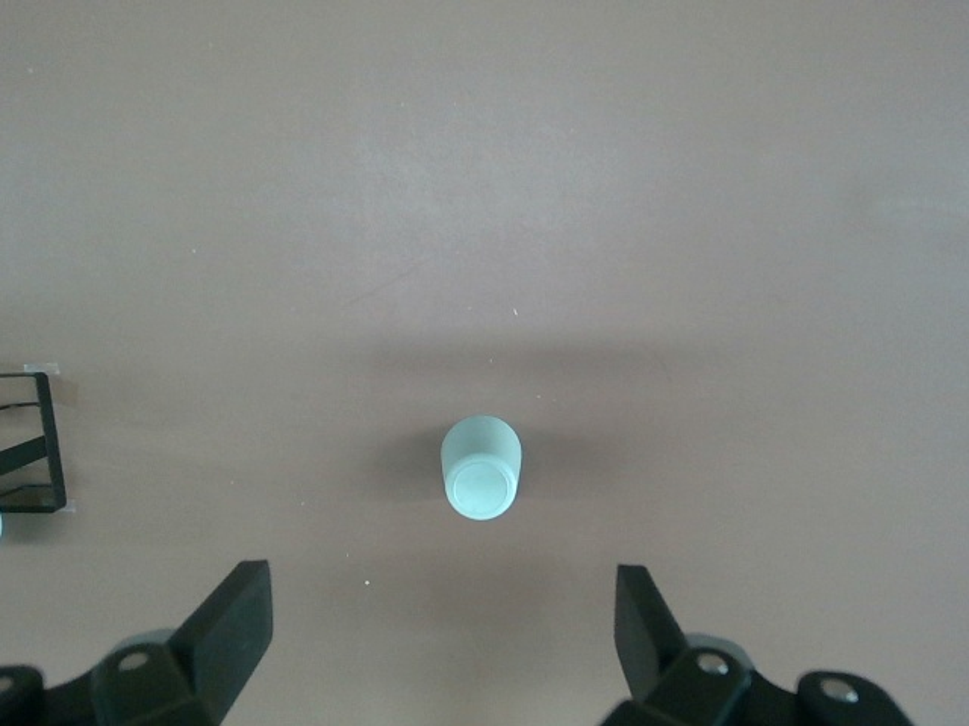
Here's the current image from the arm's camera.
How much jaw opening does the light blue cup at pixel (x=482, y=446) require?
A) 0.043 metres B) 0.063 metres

B) 0.063 metres

